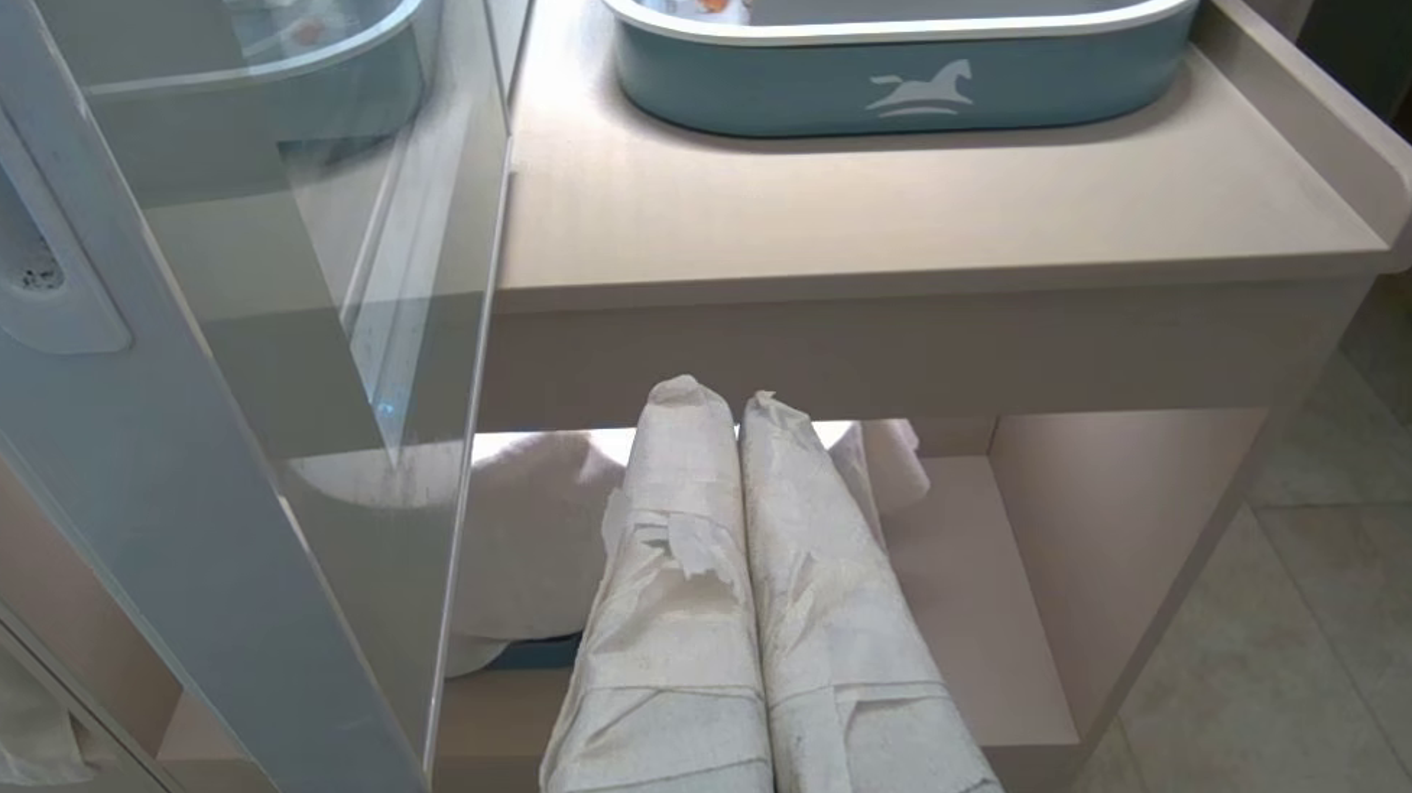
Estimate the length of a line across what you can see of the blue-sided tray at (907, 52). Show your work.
Real size ≈ 31.7 cm
Edges: (613, 52), (1184, 52)
Size in pixels = 1184 − 613 = 571 px
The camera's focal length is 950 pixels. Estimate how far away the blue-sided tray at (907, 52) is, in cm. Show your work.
Distance from the camera = focal length × real size ÷ size in pixels = 950 × 31.7 ÷ 571 = 52.7 cm
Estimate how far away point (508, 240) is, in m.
0.475
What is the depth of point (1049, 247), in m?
0.445
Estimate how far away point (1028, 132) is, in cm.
51.9
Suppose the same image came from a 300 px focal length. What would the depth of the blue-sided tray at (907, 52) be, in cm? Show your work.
Distance from the camera = focal length × real size ÷ size in pixels = 300 × 31.7 ÷ 571 = 16.7 cm
